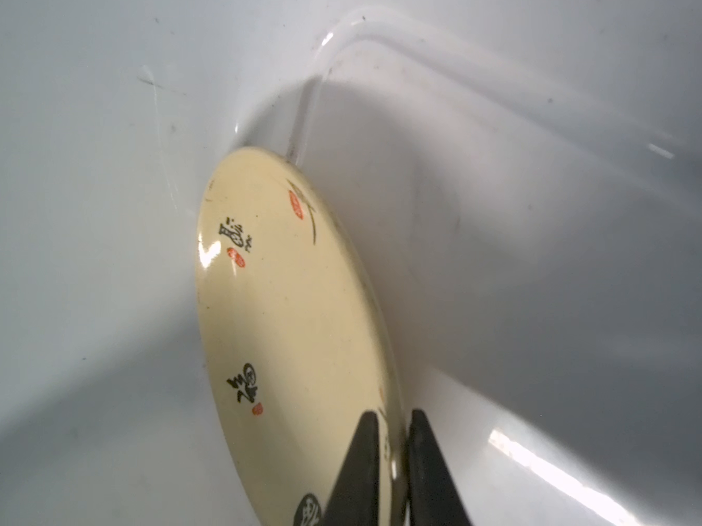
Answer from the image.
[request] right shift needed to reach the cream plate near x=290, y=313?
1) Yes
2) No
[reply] 2
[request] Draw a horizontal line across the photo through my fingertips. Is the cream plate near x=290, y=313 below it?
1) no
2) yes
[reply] 1
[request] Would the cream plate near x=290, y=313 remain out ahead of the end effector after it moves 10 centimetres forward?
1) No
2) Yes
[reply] 1
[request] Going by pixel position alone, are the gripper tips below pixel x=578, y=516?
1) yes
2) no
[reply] 2
